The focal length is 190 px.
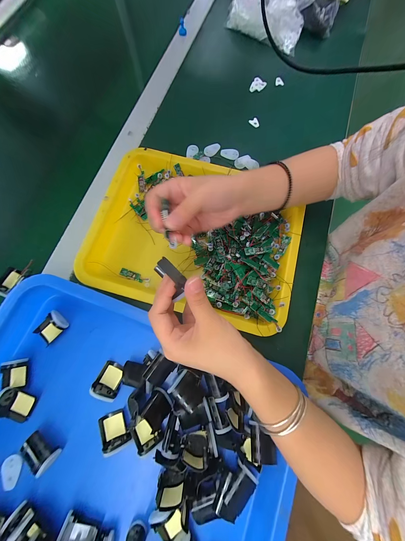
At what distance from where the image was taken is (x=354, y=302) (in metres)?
0.240

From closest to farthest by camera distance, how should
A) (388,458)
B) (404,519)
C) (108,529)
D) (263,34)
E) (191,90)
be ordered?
(404,519) < (388,458) < (108,529) < (191,90) < (263,34)

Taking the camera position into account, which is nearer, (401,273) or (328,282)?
(401,273)

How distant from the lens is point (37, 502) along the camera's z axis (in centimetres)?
23.8

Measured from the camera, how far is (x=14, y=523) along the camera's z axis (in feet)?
0.755

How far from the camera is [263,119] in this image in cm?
47.7

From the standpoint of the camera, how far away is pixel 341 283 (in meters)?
0.266

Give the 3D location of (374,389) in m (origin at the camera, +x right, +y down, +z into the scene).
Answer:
(0.176, 0.122, 0.198)

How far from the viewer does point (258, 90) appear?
17.24 inches

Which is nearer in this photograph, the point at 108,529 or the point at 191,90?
the point at 108,529

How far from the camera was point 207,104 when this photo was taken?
441mm

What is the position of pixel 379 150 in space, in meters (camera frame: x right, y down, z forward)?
(0.200, -0.136, 0.220)

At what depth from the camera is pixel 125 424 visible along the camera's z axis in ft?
0.868

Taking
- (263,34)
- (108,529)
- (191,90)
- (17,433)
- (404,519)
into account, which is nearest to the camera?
(404,519)

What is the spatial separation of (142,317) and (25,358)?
180 mm

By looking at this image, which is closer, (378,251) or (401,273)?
(401,273)

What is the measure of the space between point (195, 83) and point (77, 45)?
982 mm

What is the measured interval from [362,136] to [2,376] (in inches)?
22.34

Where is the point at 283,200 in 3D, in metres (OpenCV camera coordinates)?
(0.107, -0.093, 0.256)

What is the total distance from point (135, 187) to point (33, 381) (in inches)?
13.56

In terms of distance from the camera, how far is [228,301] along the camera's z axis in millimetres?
304

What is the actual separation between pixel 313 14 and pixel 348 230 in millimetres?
557
